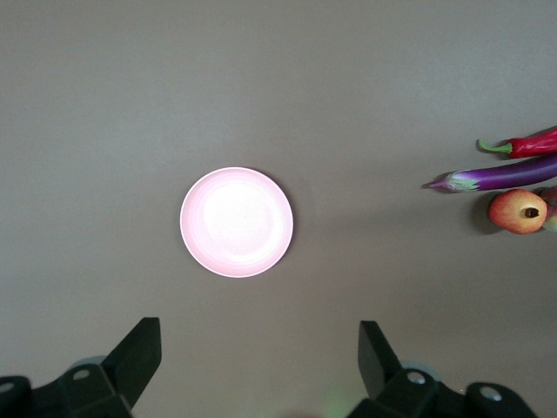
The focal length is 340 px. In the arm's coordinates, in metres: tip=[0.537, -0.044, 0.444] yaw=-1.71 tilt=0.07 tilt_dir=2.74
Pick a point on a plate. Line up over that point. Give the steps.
Plate: at (237, 222)
Spot straight below the gripper: (279, 209)
Error right in the image ~ -0.077 m
Error up in the image ~ -0.023 m
Image right, in the arm's axes = (cos(yaw), sin(yaw)) = (cos(-1.71), sin(-1.71)) = (-0.139, -0.990)
Image up, in the arm's axes = (-sin(yaw), cos(yaw)) = (0.990, -0.139)
Move = error right * image right + error up * image up = -0.077 * (-0.139, -0.990) + (-0.023) * (0.990, -0.139) = (-0.012, 0.079) m
Target = tip + move = (0.537, -0.044) + (-0.012, 0.079) = (0.525, 0.035) m
Distance to move = sqrt((-0.012)**2 + 0.079**2) = 0.080 m
Lined up to begin with (within 0.02 m)? 0.080 >= 0.02, so no
